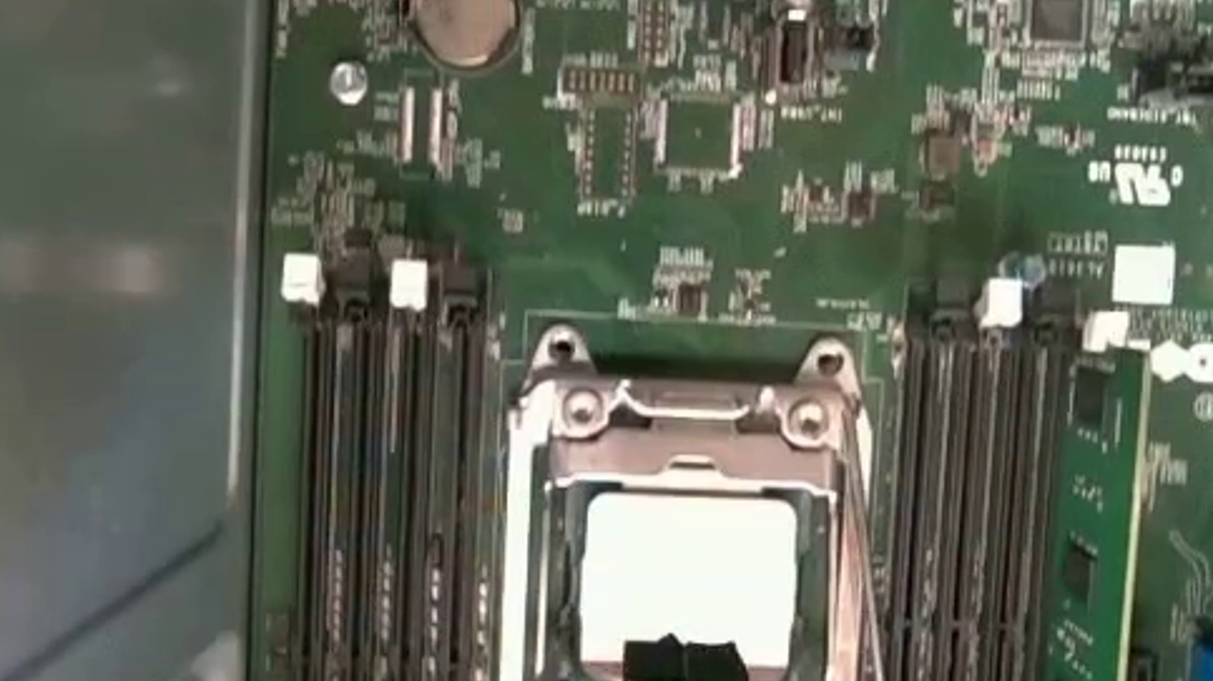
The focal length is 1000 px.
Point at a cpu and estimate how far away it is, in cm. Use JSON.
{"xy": [684, 569], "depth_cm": 20.4}
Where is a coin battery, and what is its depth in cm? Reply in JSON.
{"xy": [458, 13], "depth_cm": 20.0}
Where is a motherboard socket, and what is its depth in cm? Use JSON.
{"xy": [679, 418], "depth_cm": 20.5}
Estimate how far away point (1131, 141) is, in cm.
21.1
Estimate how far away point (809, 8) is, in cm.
19.8
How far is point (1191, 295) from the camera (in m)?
0.213
